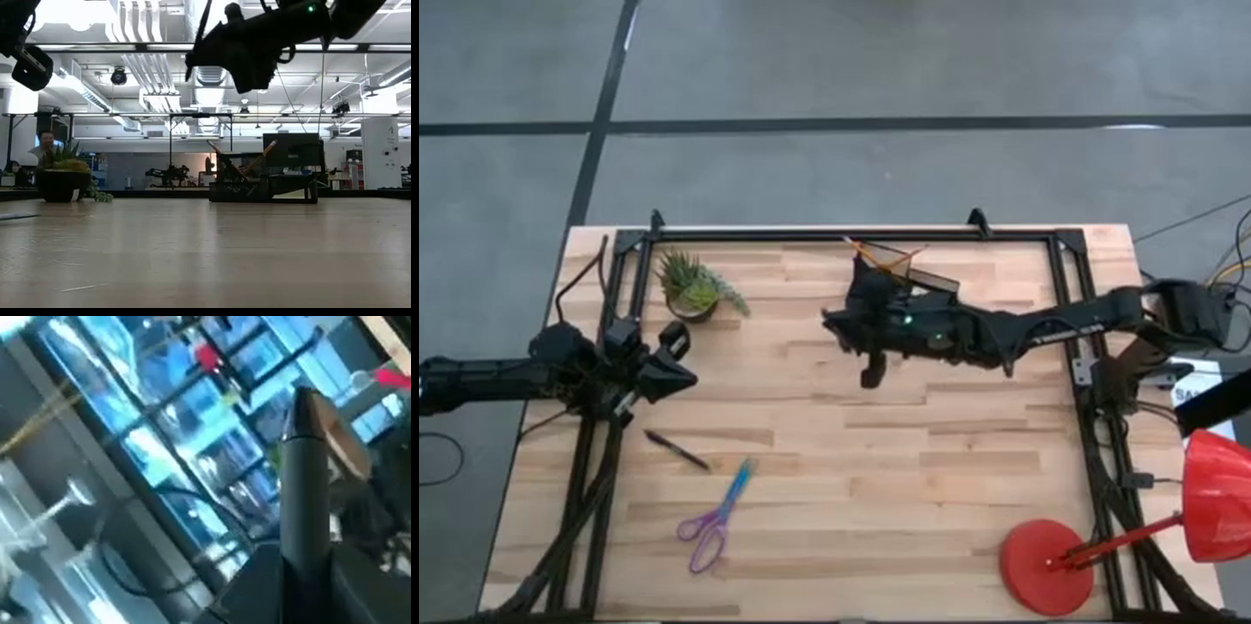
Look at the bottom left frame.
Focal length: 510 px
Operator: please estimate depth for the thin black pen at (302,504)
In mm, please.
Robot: ~96 millimeters
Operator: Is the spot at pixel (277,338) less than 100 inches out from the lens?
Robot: no
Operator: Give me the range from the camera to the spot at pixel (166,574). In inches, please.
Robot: ~165.5 inches
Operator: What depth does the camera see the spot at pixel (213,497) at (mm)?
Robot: ~4336 millimeters
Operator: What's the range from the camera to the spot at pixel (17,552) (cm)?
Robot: ~348.0 centimeters
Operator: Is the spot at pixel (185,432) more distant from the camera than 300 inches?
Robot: no
